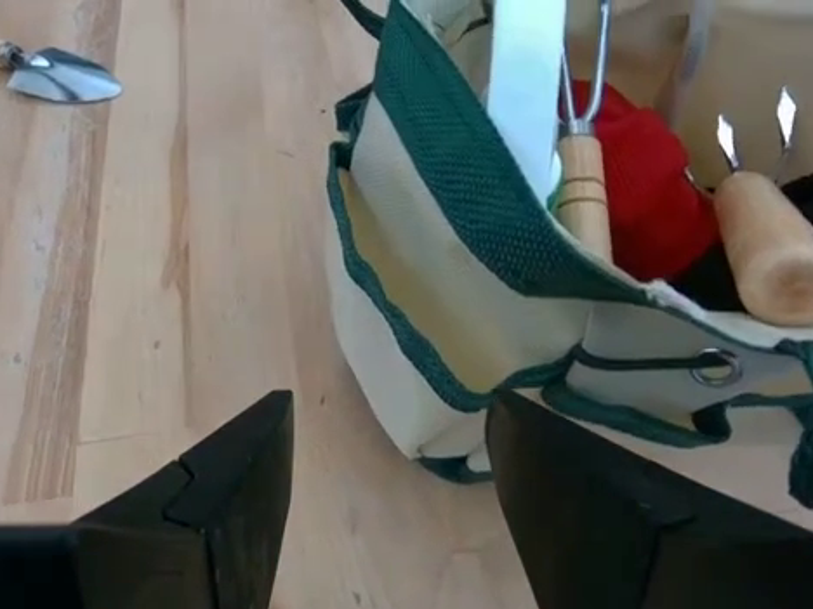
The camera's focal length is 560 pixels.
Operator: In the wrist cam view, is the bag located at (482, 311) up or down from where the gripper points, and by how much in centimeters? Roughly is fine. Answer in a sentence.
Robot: The bag located at (482, 311) is 1cm up.
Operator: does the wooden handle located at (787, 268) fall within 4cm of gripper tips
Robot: No
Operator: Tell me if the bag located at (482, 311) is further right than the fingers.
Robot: Yes
